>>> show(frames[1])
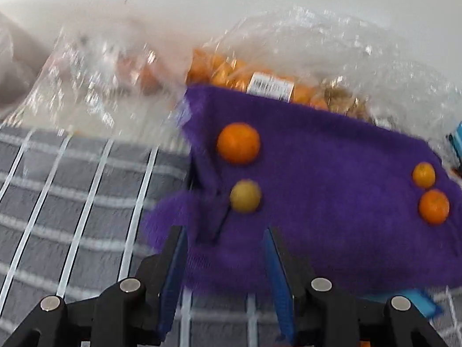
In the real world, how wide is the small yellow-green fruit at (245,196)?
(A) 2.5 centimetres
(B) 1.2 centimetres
A
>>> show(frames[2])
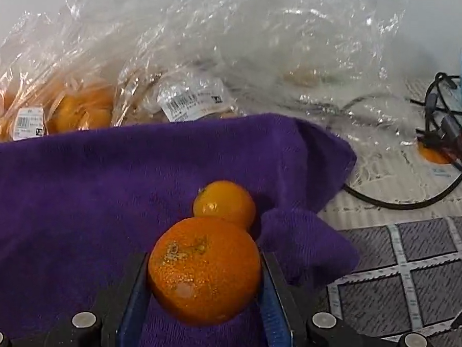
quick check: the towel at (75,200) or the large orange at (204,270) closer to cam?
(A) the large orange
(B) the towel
A
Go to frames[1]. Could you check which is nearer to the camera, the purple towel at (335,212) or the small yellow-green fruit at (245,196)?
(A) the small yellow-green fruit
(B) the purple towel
A
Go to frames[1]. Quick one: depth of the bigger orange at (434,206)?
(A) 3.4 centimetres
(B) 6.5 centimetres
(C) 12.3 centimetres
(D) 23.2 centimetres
D
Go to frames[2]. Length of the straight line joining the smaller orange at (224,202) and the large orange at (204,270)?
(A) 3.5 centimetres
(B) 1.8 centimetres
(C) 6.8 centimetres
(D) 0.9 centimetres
C
